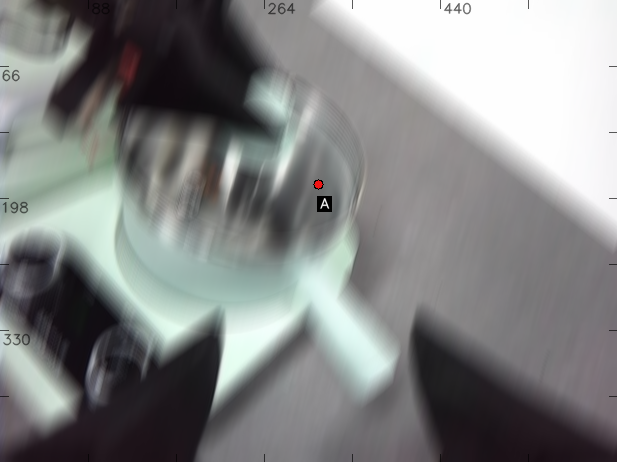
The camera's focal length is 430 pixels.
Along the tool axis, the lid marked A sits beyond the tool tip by 0.203 meters.
